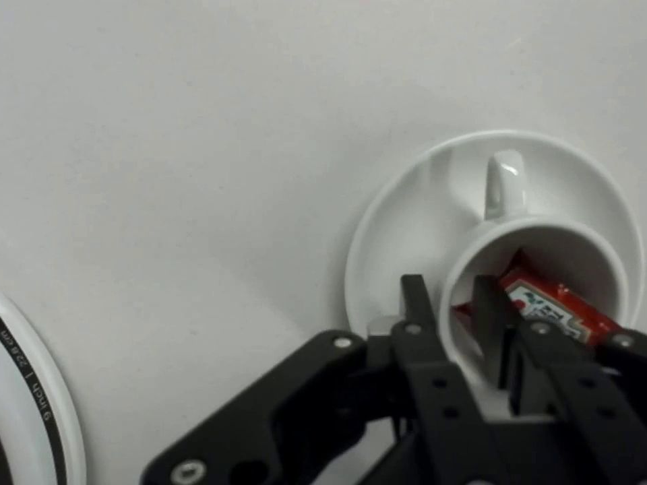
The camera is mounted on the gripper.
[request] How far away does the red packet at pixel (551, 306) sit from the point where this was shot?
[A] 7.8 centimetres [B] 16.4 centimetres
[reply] B
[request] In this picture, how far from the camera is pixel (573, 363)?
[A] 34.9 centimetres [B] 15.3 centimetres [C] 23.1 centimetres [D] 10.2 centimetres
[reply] D
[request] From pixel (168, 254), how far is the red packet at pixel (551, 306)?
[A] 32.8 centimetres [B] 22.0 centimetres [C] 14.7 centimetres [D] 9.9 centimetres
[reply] C
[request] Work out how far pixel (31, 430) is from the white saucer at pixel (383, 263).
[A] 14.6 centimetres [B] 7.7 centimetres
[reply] A
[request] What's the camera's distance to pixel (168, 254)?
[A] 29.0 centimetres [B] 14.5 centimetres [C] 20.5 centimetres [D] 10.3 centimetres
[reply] C
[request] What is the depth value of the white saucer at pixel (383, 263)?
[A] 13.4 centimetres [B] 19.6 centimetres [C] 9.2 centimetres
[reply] B
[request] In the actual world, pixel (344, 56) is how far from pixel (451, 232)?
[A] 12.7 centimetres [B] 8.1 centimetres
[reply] B
